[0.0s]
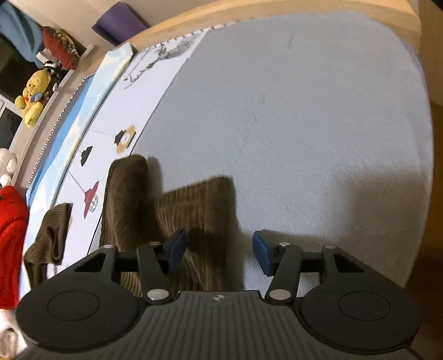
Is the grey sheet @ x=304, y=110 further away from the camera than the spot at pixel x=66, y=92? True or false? false
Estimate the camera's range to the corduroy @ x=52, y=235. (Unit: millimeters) The corduroy @ x=52, y=235 sits about 368mm away.
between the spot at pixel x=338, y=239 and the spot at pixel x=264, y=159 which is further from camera The spot at pixel x=264, y=159 lies farther out.
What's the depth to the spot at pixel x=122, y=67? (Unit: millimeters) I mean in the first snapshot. Estimated at 564mm.
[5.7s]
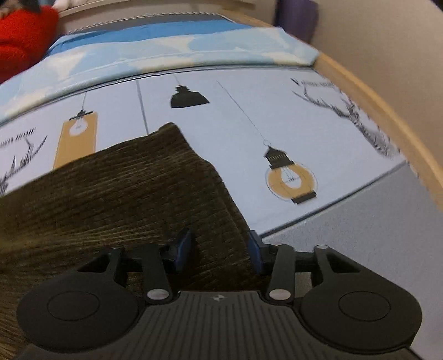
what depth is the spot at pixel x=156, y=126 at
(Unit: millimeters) Around 254mm.
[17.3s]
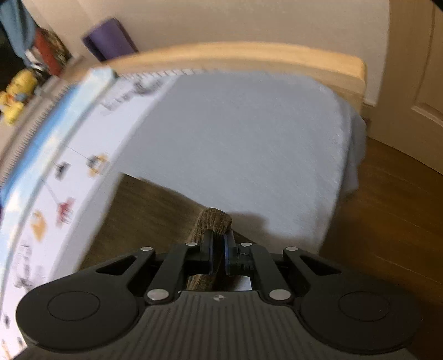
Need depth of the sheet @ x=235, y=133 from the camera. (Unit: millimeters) Depth: 318mm.
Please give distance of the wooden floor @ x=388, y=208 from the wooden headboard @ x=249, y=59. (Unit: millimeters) Around 637mm.
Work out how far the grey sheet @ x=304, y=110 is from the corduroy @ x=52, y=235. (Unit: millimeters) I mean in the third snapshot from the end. They're about 555mm apart.
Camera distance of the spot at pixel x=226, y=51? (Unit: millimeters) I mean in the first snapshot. 300mm from the camera.
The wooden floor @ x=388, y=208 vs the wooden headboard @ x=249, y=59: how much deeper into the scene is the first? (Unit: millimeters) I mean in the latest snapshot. It's 172mm farther away.
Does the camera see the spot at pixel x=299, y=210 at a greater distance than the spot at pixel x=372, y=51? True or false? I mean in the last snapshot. false
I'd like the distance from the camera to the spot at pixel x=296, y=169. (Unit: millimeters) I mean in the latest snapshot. That's 255mm.
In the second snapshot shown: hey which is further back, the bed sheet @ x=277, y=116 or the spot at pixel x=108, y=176 The bed sheet @ x=277, y=116, by depth.
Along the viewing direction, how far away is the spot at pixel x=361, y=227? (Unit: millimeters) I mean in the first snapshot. The spot at pixel x=361, y=227 sits about 131mm away.
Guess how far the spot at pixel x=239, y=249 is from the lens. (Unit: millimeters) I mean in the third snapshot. 101mm from the camera.
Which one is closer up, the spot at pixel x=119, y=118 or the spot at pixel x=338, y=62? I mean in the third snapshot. The nearer one is the spot at pixel x=338, y=62.
